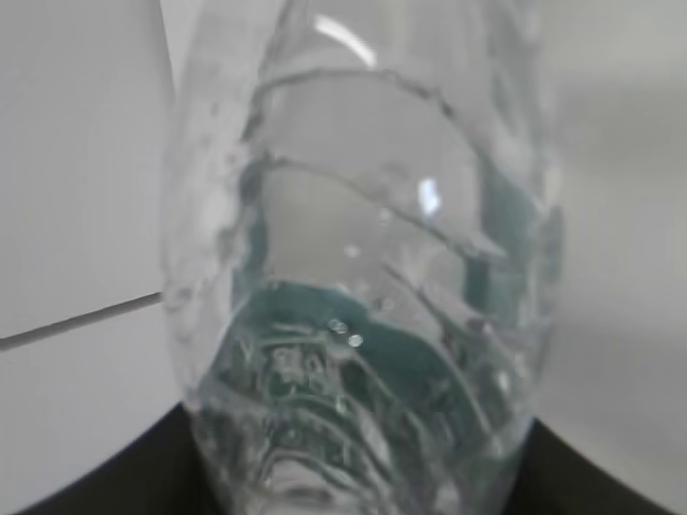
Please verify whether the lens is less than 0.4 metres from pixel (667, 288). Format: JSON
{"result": true}
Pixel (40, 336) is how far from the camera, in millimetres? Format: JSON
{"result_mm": 335}
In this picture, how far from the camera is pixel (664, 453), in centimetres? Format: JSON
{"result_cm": 19.9}
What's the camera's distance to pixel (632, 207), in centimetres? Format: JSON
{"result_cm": 18.8}
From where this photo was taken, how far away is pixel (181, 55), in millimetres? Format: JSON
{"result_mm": 379}
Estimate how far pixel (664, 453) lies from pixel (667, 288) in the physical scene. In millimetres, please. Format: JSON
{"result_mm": 65}
